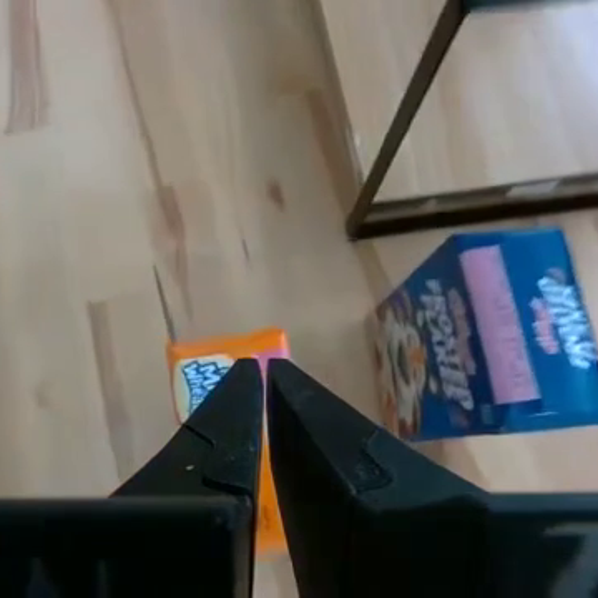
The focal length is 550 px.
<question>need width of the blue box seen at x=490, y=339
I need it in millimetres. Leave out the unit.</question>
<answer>70</answer>
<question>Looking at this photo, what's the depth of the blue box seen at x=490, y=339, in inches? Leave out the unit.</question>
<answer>7.3</answer>
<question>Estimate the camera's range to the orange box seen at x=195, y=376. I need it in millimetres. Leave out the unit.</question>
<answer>185</answer>
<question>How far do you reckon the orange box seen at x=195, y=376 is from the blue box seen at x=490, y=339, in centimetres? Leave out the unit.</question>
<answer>10.1</answer>
